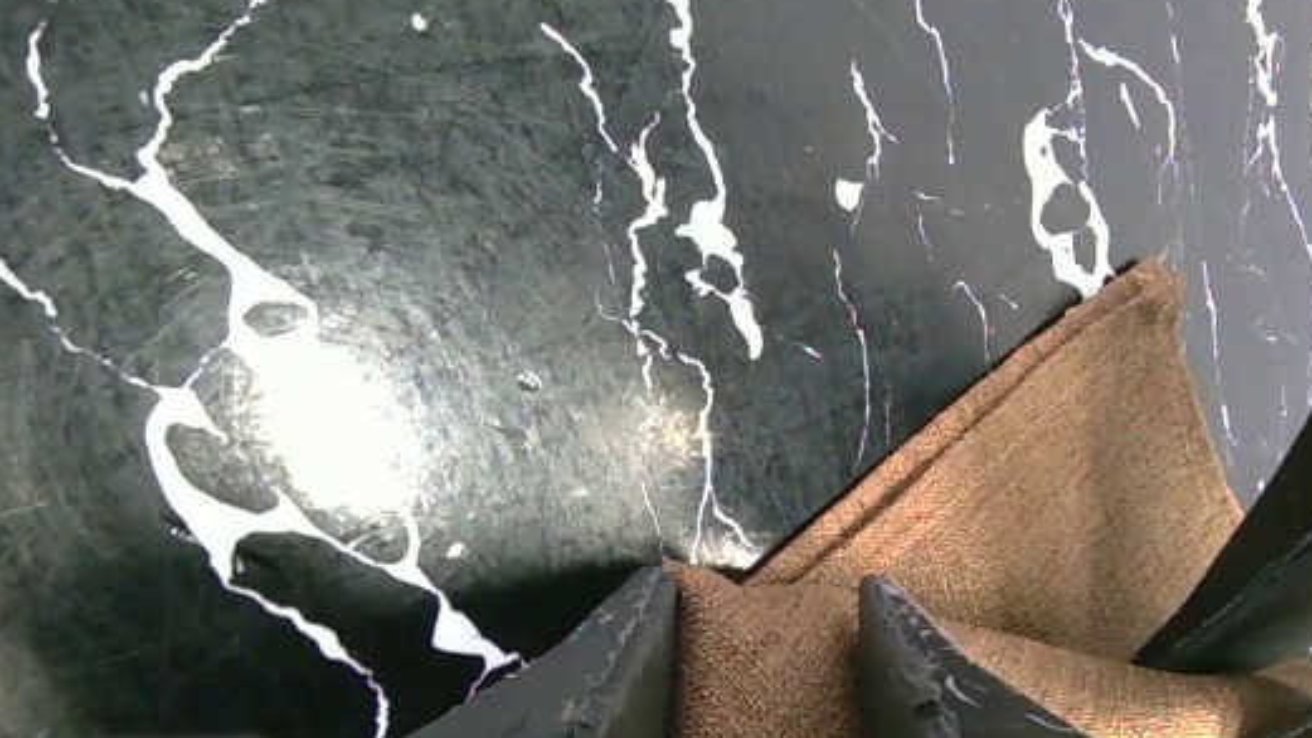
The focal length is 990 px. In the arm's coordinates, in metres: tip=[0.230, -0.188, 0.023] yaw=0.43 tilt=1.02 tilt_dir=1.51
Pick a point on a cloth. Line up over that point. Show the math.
Cloth: at (1061, 505)
Going straight down, the gripper lands at: (747, 596)
Offset right in the image: about 0.085 m
Offset up in the image: about 0.013 m
Image right, in the arm's axes = (cos(yaw), sin(yaw)) = (cos(0.43), sin(0.43)) = (0.909, 0.417)
Image up, in the arm's axes = (-sin(yaw), cos(yaw)) = (-0.417, 0.909)
Move = offset right * image right + offset up * image up = 0.085 * (0.909, 0.417) + 0.013 * (-0.417, 0.909) = (0.072, 0.047) m
Target = tip + move = (0.230, -0.188) + (0.072, 0.047) = (0.302, -0.141) m
Length of the move = sqrt(0.072^2 + 0.047^2) = 0.086 m
Lined up before moving (within 0.02 m)? 0.086 >= 0.02, so no
